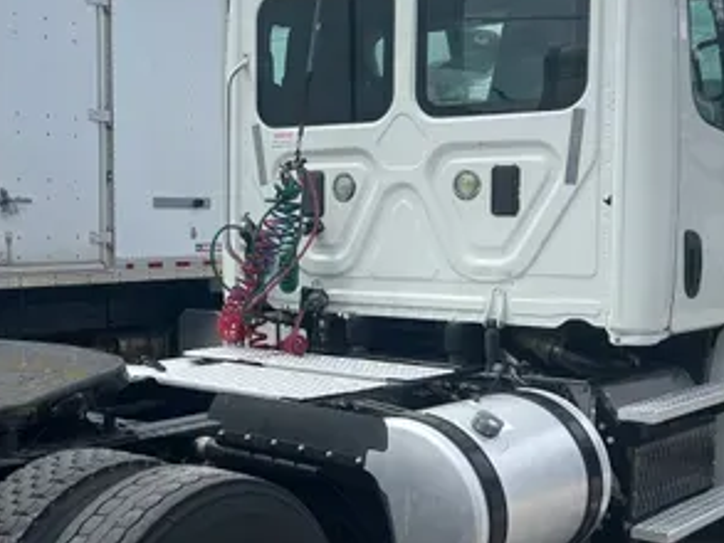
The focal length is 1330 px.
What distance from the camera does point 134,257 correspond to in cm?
890

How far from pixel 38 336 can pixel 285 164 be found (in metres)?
3.30

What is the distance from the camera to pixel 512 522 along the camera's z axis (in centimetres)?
443

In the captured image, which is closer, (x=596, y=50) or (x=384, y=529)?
(x=384, y=529)

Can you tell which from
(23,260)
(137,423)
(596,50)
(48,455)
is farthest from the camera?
(23,260)

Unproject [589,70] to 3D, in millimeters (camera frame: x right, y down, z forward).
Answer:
(868, -778, 5332)

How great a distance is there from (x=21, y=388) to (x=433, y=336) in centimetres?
273

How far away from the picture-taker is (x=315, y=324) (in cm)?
610

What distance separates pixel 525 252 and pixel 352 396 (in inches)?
44.7

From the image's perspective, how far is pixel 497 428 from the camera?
15.2ft

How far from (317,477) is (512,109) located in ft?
7.27

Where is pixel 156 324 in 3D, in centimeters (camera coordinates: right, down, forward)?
(-148, 38, 951)

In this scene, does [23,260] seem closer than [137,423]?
No

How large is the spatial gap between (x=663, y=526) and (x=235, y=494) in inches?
101

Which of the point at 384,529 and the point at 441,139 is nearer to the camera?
the point at 384,529

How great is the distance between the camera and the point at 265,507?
322cm

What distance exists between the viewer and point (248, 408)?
386cm

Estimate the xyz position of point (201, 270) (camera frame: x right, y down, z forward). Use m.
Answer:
(-1.15, -0.01, 9.47)

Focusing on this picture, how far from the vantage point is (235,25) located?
6269 millimetres

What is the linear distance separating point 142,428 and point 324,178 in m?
2.14

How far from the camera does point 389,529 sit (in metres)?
3.72

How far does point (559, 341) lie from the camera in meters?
5.61

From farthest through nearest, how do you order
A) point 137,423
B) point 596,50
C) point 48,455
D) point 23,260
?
1. point 23,260
2. point 596,50
3. point 137,423
4. point 48,455
